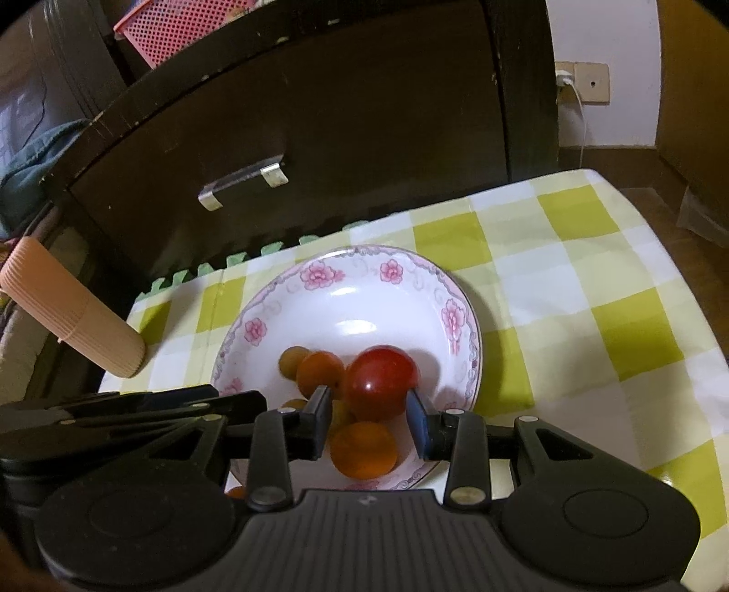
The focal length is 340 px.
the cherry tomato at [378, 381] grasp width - 4 centimeters.
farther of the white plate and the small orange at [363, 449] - The white plate.
